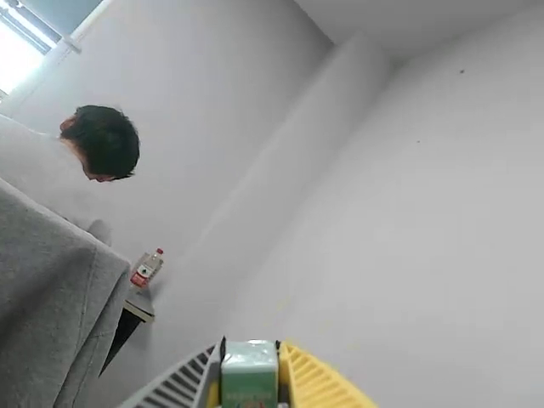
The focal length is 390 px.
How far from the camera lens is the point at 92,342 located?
0.536 metres

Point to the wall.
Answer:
[408,221]

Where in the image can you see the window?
(12,60)
